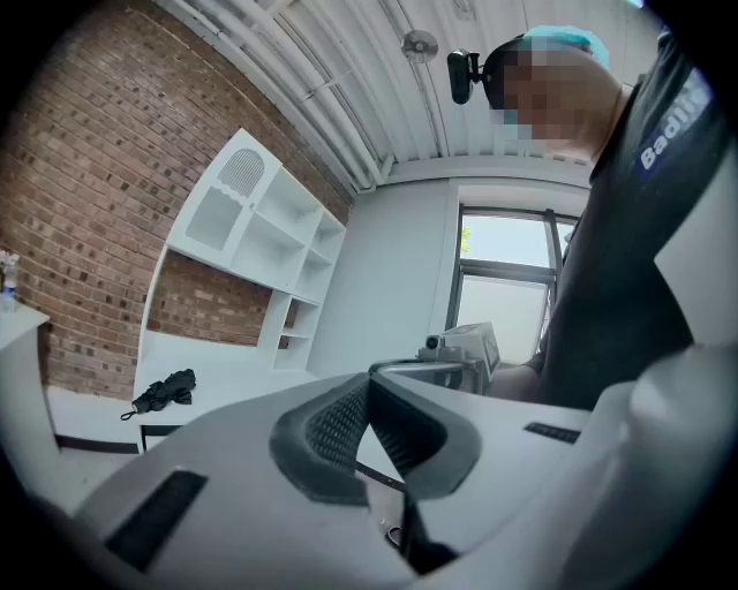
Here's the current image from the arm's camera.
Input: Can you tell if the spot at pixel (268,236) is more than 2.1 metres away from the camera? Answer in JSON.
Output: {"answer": false}
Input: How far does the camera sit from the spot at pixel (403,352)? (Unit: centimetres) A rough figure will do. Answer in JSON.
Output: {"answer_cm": 121}
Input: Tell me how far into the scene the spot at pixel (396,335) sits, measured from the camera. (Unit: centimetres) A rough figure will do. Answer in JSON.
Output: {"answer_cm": 126}
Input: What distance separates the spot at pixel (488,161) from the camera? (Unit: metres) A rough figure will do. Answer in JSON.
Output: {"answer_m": 1.20}
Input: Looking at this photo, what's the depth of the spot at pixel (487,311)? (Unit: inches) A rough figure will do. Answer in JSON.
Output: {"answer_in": 52}
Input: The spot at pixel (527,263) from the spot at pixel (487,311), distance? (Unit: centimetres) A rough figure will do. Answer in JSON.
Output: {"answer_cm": 60}
